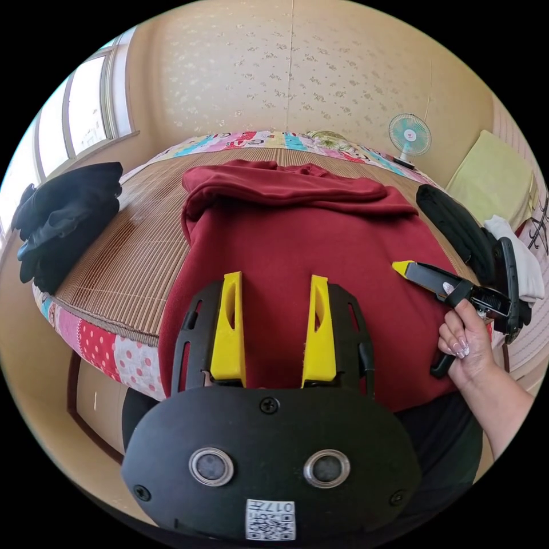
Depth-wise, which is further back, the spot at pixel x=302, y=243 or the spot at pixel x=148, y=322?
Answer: The spot at pixel x=302, y=243, I'd say.
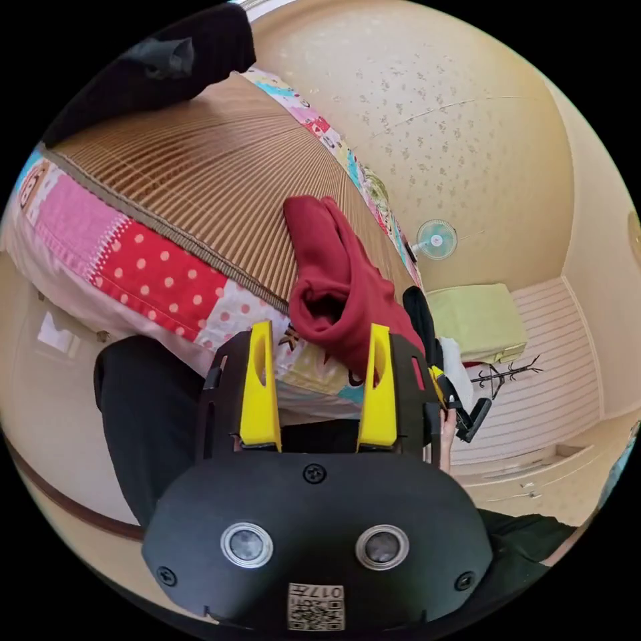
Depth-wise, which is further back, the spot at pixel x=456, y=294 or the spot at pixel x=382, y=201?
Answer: The spot at pixel x=456, y=294, I'd say.
